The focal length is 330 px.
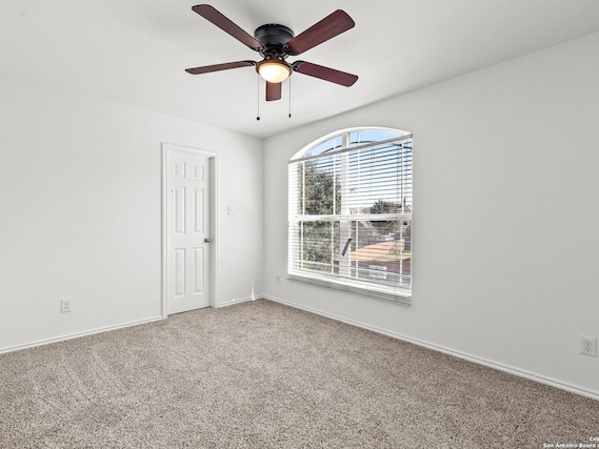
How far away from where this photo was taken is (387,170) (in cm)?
343

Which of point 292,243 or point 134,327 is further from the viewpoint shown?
point 292,243

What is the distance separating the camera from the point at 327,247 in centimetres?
412

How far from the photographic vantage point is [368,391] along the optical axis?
2.25 meters

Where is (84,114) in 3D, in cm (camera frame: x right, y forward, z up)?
(-216, 326, 111)

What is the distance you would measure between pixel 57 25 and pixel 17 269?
2116 millimetres

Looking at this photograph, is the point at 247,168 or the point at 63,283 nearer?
the point at 63,283

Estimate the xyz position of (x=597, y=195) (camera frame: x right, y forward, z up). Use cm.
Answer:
(199, 220, 20)

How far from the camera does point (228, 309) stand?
4.27 metres

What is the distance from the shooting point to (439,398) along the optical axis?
7.13 feet

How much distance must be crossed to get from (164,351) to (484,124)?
11.1 feet

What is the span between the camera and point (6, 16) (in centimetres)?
201

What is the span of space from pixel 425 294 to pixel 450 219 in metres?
0.75

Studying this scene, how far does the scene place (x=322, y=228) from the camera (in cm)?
417

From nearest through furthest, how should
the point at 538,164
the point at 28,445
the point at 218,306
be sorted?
1. the point at 28,445
2. the point at 538,164
3. the point at 218,306

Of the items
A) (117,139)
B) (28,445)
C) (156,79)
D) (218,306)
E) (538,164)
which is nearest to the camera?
(28,445)

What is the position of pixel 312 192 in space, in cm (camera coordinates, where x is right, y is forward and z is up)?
(17, 429, 42)

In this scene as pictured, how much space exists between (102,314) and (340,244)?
8.92 feet

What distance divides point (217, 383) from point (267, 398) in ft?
1.40

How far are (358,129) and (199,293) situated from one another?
2.88 metres

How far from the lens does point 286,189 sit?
15.0ft

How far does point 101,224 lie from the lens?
3396mm

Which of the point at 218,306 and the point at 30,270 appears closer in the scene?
the point at 30,270
